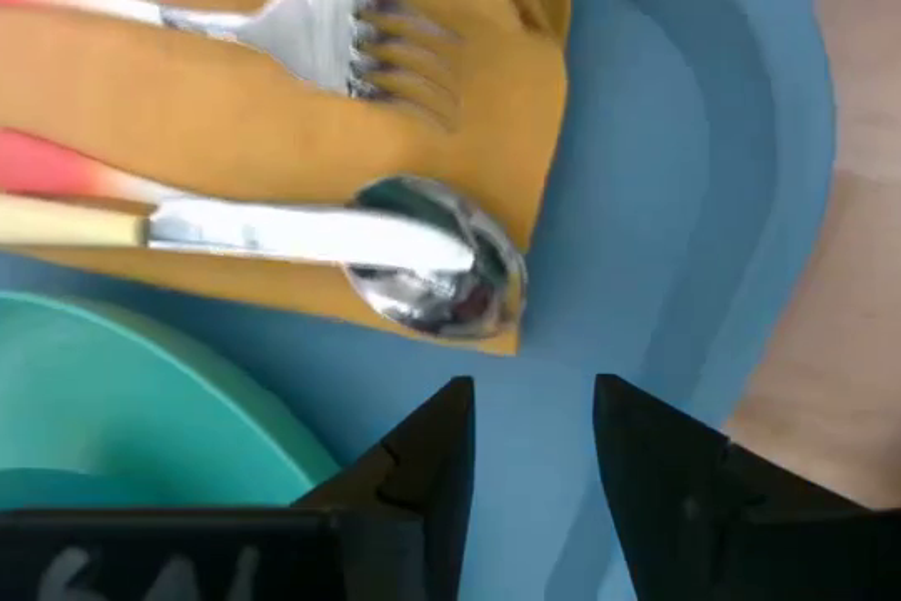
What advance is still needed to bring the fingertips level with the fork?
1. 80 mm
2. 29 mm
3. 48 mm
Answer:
3.
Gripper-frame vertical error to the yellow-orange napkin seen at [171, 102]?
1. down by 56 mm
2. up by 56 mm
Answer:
2.
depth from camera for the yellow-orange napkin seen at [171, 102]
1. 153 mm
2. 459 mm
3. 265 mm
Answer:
1.
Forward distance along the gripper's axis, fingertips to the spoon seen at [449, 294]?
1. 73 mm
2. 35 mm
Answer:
2.
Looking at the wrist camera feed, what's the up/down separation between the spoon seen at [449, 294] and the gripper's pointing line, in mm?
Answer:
up by 10 mm
